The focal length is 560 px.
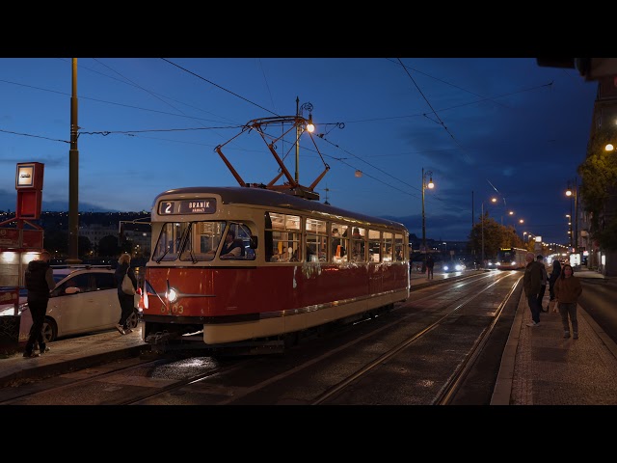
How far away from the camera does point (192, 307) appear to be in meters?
8.55

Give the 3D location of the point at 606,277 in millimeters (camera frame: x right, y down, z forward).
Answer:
(25121, 3855, 46969)

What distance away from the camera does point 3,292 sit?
31.2ft

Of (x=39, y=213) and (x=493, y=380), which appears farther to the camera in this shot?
(x=39, y=213)

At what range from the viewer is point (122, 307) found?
1152cm

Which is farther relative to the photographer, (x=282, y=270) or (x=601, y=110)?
(x=601, y=110)

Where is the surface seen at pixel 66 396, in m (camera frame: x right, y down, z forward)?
(-3.05, 2.08, 7.03)

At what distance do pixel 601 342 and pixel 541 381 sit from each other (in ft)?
13.5

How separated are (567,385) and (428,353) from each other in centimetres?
318

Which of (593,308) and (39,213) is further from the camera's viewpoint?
(593,308)

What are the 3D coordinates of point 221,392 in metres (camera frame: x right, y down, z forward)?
(-1.15, 2.12, 7.37)

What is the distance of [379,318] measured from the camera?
1595cm

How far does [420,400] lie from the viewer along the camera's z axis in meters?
6.95

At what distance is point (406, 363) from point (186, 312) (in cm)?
374

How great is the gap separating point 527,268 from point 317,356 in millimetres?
6010

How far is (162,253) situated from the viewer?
366 inches

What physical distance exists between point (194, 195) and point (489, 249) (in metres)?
70.5

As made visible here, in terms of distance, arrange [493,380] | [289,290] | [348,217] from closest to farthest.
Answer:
[493,380] < [289,290] < [348,217]

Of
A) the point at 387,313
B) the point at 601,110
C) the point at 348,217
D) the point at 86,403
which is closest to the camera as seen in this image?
the point at 86,403

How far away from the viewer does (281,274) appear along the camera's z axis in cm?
950

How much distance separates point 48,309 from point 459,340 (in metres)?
8.21

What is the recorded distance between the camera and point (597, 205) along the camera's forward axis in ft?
116

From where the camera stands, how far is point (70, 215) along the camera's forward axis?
13.5 meters
